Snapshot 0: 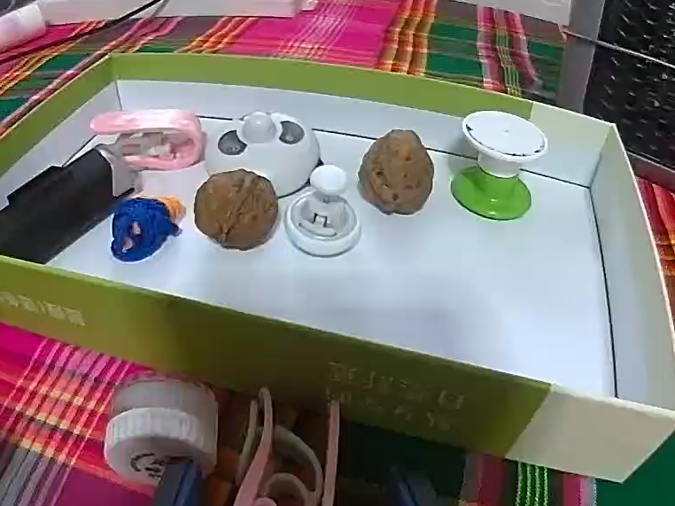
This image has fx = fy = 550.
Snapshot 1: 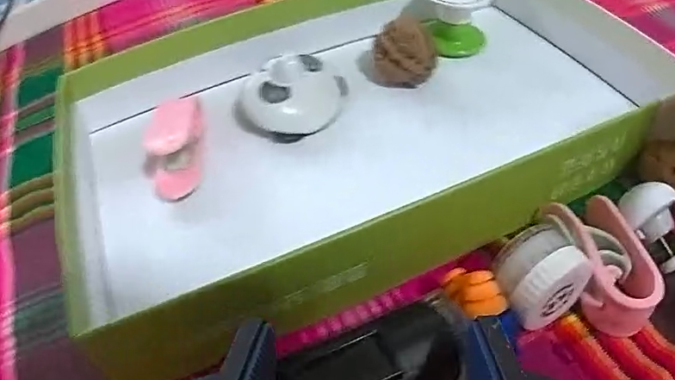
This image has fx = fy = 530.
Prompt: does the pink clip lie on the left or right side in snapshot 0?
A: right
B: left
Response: B

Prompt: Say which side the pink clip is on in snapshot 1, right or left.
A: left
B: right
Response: A

